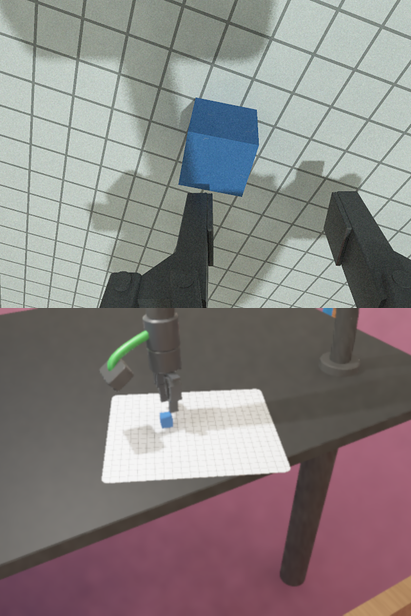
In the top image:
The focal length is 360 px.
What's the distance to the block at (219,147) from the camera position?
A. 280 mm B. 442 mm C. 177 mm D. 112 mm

D

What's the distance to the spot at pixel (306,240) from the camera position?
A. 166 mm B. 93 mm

A

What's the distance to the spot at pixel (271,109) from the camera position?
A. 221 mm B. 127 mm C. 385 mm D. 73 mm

B

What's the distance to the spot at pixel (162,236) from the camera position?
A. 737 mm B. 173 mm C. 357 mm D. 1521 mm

B

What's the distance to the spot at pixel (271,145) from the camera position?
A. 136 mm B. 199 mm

A

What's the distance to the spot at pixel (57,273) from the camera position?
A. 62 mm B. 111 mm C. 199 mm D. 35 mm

C

